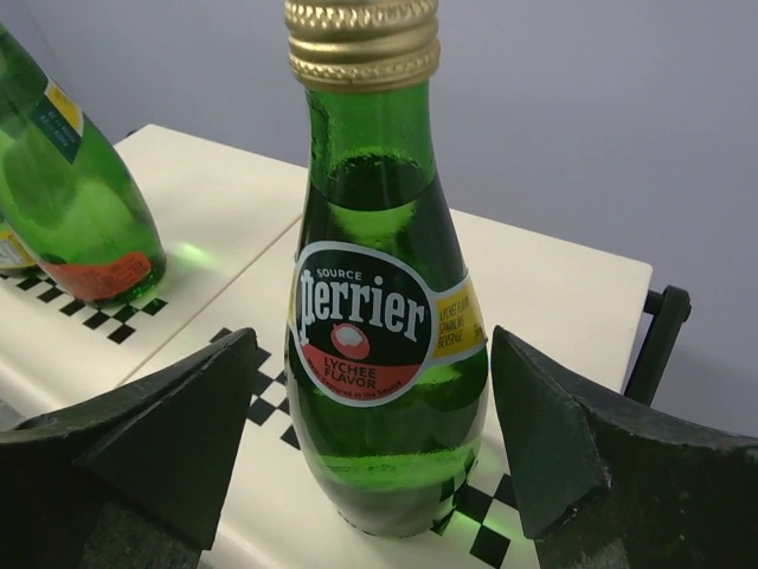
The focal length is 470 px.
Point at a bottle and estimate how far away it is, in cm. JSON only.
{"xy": [385, 349], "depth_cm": 10.8}
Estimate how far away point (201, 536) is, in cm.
10.6
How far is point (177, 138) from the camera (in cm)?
42.7
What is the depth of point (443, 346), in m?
0.11
